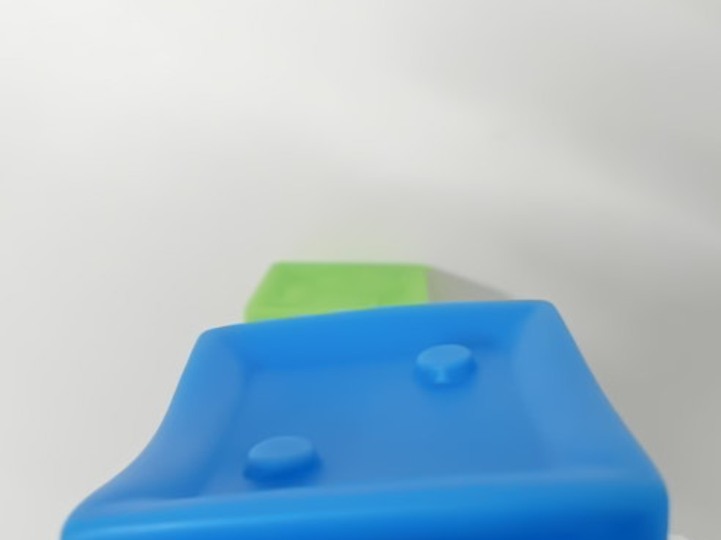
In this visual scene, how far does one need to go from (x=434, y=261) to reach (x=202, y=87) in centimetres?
9.5

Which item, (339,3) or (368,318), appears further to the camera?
(339,3)

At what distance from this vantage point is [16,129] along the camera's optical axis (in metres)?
0.252

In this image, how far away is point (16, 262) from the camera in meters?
0.263

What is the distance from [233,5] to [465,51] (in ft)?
0.244

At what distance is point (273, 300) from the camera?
220mm

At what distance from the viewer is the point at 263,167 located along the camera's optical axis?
0.824 ft

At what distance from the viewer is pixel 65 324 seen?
267mm

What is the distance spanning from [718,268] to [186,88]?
0.189 m

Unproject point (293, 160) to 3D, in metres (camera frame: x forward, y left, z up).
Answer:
(0.250, 0.022, 0.037)

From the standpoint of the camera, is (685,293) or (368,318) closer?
(368,318)

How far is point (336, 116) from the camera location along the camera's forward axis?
24.6cm

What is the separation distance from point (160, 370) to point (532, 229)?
0.141 metres

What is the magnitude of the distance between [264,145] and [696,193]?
146 millimetres

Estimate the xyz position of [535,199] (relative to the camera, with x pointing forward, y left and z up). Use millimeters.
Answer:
(249, -59, 24)

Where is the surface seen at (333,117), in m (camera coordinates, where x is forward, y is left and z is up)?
(0.246, 0.009, 0.050)

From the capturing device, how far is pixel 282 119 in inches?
9.74

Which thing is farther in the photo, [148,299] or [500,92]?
[148,299]

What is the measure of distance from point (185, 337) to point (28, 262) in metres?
0.058

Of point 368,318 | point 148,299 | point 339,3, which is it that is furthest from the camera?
point 148,299

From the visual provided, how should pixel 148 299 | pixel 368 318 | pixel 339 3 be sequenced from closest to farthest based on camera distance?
pixel 368 318 → pixel 339 3 → pixel 148 299

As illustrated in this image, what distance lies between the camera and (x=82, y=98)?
0.248m

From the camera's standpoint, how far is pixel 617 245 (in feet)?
0.826
